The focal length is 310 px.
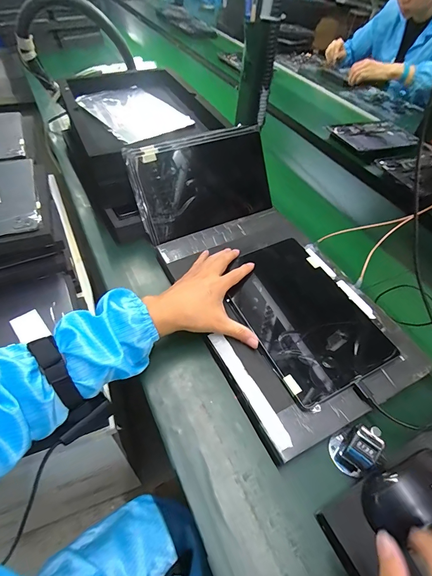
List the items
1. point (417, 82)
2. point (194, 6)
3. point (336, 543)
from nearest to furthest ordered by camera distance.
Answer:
1. point (336, 543)
2. point (417, 82)
3. point (194, 6)

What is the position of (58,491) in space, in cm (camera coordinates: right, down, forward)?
(-33.1, 42.6, 65.4)

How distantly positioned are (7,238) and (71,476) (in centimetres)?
47.6

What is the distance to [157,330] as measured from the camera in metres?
0.407

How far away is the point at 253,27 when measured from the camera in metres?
0.518

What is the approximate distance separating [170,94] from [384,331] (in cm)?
79.4

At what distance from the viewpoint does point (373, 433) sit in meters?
0.344

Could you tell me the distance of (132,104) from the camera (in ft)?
2.412

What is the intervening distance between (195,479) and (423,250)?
2.288ft

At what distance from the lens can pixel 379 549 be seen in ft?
0.847

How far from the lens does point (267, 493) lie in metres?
0.350

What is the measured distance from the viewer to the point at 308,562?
316 millimetres

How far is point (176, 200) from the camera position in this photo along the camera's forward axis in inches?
22.48

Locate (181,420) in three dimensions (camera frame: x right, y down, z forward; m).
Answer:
(-0.043, 0.166, 0.394)

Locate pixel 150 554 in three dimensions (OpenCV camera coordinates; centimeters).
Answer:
(-9.2, 37.1, 43.6)

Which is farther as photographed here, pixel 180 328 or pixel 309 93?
pixel 309 93

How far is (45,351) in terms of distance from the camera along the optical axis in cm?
35.2

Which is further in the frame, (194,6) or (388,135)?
(194,6)

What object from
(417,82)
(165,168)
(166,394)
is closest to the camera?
(166,394)

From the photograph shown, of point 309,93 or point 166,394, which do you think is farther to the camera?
point 309,93

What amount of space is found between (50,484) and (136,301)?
0.464 m

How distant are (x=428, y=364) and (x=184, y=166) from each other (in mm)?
487

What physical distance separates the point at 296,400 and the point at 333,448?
0.072 m
